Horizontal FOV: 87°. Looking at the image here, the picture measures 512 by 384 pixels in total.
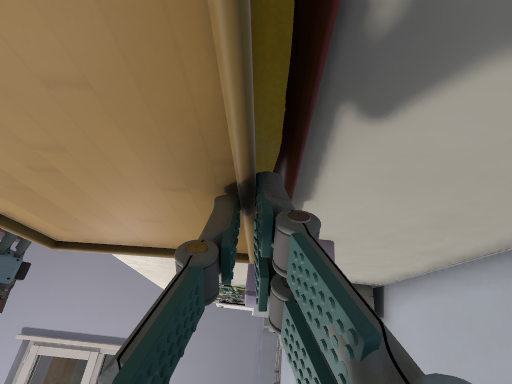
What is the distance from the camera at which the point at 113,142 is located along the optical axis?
11.0cm

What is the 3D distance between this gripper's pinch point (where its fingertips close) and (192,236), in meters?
0.094

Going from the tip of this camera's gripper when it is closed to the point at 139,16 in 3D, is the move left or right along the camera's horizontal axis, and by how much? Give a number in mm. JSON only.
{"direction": "left", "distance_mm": 24}

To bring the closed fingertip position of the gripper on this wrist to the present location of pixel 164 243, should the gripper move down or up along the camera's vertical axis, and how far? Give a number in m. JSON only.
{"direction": "down", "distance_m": 0.028}

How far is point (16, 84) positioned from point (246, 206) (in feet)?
0.318

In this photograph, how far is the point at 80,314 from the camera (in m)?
2.195

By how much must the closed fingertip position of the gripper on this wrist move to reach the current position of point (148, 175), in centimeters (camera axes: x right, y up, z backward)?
(-4.8, 2.4, -0.3)

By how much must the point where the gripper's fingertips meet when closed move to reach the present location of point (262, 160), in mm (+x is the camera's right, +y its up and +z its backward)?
(9, 38, -54)

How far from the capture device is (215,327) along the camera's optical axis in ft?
7.396

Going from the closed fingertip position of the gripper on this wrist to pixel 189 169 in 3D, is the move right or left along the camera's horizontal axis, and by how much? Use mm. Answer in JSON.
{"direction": "left", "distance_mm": 26}

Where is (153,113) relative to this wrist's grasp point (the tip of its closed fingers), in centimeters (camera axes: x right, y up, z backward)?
(-3.1, 4.3, 3.6)

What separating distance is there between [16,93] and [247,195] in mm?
91

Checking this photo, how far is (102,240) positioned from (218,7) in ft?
0.780

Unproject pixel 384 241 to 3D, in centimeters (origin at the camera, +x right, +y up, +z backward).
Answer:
(15.4, -5.9, -32.6)

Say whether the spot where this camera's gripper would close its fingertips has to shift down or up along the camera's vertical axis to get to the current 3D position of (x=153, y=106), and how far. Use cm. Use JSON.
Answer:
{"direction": "up", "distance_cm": 4.5}

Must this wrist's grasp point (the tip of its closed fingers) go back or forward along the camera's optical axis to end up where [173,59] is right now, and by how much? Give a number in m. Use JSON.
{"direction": "back", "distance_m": 0.055}

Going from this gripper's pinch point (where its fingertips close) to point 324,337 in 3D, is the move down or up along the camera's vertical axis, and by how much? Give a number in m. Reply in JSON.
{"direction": "down", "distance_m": 0.017}

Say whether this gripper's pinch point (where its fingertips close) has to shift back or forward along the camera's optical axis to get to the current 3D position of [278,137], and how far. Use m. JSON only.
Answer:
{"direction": "forward", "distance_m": 0.028}

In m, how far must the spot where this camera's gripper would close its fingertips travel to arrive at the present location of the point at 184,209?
0.053

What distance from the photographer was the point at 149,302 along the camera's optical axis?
228.7cm
